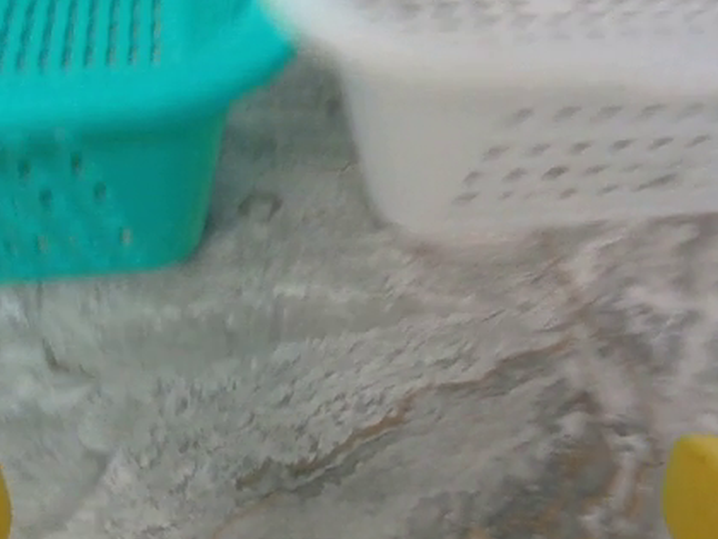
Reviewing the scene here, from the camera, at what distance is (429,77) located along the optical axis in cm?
11.5

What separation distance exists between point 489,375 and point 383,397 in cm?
3.2

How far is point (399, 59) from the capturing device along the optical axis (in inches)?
4.49

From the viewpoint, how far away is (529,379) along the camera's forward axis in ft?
0.656

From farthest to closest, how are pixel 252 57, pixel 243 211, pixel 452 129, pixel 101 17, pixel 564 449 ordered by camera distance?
pixel 101 17
pixel 243 211
pixel 564 449
pixel 452 129
pixel 252 57

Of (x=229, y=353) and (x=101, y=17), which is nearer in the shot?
(x=229, y=353)

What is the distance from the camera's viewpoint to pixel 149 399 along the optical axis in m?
0.188

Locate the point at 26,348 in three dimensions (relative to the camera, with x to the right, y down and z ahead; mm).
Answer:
(-98, 23, 194)

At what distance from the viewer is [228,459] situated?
0.181 metres

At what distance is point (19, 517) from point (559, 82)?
0.164 metres

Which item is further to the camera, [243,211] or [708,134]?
[243,211]

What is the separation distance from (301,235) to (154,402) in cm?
7.1

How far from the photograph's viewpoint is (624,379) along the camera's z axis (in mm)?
202

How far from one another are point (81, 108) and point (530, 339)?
148 millimetres

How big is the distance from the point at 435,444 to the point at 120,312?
10.1 centimetres

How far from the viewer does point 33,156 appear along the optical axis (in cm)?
12.9

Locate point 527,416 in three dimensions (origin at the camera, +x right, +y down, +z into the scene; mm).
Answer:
(47, 41, 194)

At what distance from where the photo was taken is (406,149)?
6.29 inches

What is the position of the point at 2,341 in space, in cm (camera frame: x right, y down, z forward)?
(-10.6, 2.1, 19.5)

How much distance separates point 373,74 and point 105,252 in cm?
10.6

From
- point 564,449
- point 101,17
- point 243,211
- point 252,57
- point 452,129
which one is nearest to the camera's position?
point 252,57

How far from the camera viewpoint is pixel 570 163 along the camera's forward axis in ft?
0.569

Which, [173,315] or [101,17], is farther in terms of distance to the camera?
[101,17]
